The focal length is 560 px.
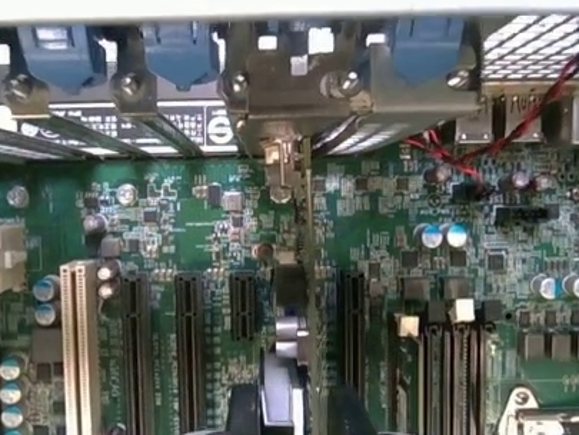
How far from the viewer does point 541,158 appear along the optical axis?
0.221 m

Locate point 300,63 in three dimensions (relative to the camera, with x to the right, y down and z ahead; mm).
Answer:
(2, -28, 105)

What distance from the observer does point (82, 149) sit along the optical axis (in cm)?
17.9

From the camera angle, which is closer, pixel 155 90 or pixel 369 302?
pixel 155 90

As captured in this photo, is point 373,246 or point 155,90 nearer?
point 155,90

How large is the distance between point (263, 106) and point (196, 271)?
118 millimetres

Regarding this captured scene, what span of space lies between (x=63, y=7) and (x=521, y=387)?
0.715 ft

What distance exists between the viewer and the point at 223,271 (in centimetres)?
21.4

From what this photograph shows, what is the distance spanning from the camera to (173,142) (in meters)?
0.168

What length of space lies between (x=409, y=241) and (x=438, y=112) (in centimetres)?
11.5

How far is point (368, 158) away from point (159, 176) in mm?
80

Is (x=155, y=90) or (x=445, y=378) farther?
(x=445, y=378)

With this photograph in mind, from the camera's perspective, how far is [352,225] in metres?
0.217

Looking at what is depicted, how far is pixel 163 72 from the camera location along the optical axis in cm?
9.5

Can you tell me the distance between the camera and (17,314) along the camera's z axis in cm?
20.9

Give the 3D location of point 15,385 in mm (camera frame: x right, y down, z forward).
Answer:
(-104, 64, 205)

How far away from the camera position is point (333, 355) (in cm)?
21.8

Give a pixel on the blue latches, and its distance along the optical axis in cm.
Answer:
(55, 56), 9.0 cm
